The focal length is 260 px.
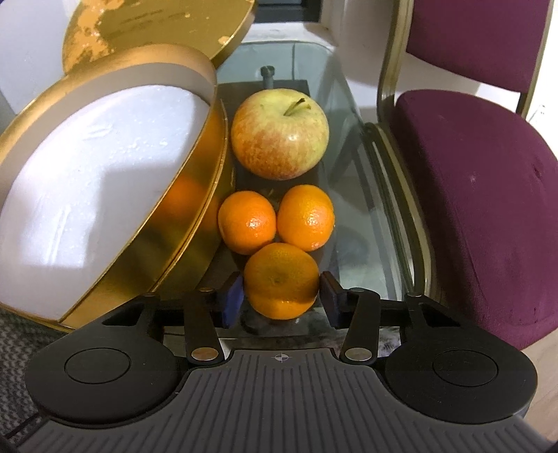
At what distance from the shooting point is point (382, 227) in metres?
0.270

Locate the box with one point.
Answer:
[195,223]

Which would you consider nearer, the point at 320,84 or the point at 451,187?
the point at 451,187

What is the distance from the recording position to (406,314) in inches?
3.15

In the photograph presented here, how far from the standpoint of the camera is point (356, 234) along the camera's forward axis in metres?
0.261

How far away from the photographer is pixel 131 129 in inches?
9.39

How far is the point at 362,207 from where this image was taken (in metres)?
0.277

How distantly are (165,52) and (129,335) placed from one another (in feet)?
1.000

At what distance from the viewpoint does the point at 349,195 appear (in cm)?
28.2

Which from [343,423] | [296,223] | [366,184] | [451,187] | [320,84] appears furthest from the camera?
[320,84]

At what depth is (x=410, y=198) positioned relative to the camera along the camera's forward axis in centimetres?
25.5

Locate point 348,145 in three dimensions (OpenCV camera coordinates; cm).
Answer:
(8.1, -10.6, 31.8)

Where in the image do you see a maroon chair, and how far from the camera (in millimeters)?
[481, 194], 213 millimeters

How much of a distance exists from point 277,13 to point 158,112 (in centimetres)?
40.6

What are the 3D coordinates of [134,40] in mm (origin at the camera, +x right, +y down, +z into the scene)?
(-224, -278, 261)

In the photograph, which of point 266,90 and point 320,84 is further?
point 320,84

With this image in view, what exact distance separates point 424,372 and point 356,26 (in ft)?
1.716

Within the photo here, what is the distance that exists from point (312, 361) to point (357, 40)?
1.732ft

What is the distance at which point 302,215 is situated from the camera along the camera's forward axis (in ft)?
0.567

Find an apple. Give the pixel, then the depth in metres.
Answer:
(279, 134), 0.180 metres

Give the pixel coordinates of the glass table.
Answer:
[348, 174]
